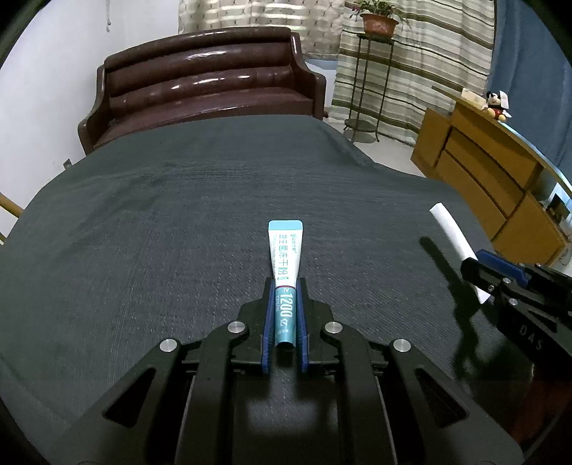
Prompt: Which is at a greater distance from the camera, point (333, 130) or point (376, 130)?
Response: Point (376, 130)

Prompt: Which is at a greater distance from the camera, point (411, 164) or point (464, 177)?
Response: Point (411, 164)

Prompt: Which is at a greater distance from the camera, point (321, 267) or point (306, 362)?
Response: Point (321, 267)

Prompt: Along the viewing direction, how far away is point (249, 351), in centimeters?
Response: Around 6.5 centimetres

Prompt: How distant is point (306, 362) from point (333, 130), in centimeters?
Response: Around 42.4 centimetres

